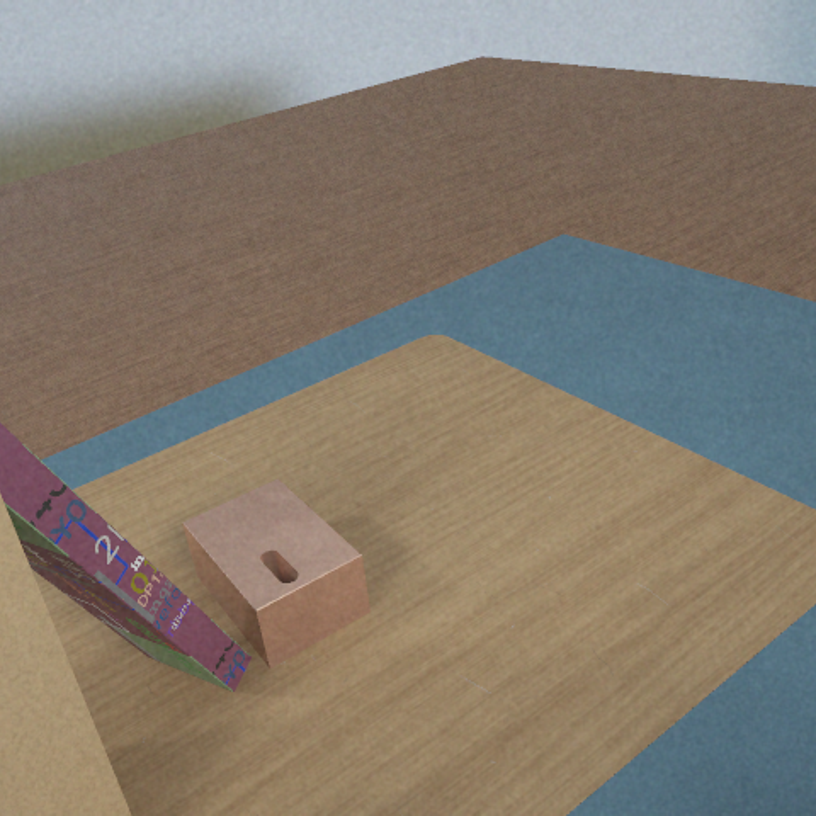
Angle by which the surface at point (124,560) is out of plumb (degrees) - 0°
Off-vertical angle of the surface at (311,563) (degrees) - 90°
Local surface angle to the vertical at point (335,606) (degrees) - 0°
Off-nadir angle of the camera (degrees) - 59°
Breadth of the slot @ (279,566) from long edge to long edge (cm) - 1.0 cm
